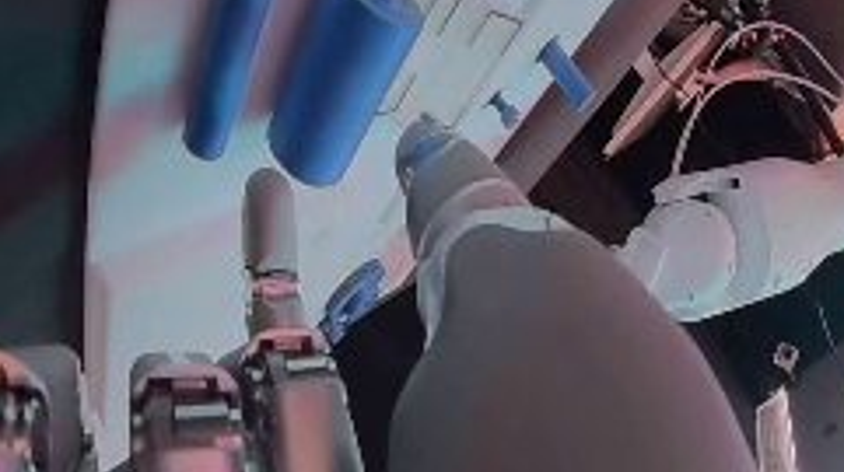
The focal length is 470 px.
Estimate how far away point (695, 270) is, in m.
0.342
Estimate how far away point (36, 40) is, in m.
0.088
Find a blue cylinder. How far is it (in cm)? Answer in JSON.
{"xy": [362, 26], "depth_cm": 12.3}
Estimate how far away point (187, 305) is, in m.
0.224
